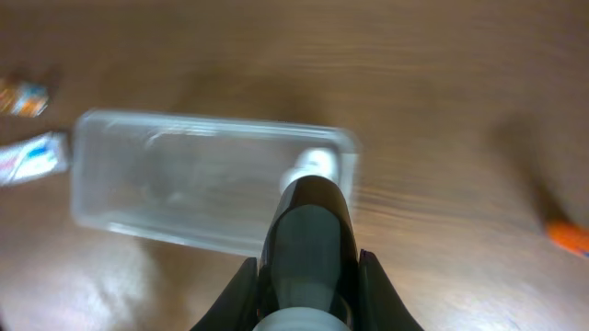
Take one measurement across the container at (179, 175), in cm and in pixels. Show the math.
Real size ≈ 18.2 cm
Opposite edges: (208, 248), (217, 119)
Apparent size = √((217 − 208)² + (248 − 119)²) = 129 px
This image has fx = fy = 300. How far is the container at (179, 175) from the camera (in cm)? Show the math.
Distance from the camera = focal length × real size / apparent size = 300 × 18.2 / 129 = 42.3 cm
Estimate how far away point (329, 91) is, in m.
0.377
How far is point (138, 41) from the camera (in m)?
0.445
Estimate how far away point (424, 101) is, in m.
0.350
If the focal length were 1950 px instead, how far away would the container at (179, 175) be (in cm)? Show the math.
Distance from the camera = focal length × real size / apparent size = 1950 × 18.2 / 129 = 275.1 cm
